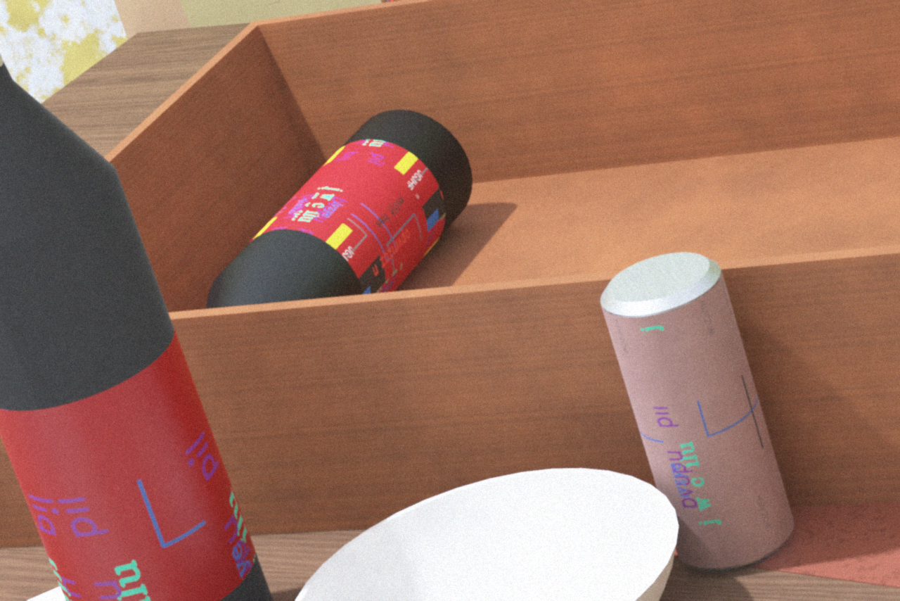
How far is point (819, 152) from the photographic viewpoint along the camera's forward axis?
1.78m

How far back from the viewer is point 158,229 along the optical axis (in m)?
1.79

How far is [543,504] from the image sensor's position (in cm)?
141.7

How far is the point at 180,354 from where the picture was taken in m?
1.40

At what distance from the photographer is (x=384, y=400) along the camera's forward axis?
4.874 ft

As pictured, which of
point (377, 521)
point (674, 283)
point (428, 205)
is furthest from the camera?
point (428, 205)

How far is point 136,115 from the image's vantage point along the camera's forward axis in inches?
86.91

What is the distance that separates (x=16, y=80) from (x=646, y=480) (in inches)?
112.59

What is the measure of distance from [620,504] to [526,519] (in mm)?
50

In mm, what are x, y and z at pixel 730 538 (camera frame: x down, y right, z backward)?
(102, 121, -1374)

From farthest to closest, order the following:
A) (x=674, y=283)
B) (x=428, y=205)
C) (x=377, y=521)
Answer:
1. (x=428, y=205)
2. (x=377, y=521)
3. (x=674, y=283)

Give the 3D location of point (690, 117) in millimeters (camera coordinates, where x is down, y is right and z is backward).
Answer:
(-104, 137, -1809)

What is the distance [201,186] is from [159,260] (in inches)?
2.55

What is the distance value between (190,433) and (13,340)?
9.3 cm

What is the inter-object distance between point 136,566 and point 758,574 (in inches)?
10.68

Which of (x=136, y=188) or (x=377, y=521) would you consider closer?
(x=377, y=521)

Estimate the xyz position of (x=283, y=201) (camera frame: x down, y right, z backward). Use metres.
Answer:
(-0.059, -0.099, -1.907)

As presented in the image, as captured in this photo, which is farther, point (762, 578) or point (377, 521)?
point (377, 521)

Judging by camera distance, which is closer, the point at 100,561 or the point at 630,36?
the point at 100,561

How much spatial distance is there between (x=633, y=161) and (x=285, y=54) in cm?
22.3

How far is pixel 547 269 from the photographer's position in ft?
5.71

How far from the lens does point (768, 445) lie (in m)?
1.38

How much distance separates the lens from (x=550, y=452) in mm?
1462
